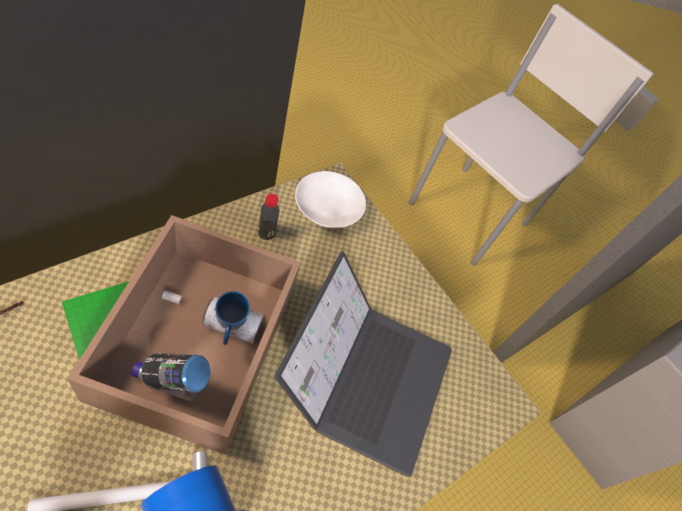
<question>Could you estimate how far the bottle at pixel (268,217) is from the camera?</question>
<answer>1.3 meters.</answer>
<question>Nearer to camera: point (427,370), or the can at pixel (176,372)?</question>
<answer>The can at pixel (176,372).</answer>
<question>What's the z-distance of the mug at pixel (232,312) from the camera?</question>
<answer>1.1 meters.</answer>
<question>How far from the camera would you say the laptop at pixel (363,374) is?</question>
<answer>1.2 meters.</answer>
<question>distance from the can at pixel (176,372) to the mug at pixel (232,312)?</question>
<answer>0.2 meters.</answer>
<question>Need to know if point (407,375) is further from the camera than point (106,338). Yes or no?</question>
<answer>Yes.</answer>
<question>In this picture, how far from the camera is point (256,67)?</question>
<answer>1.5 meters.</answer>
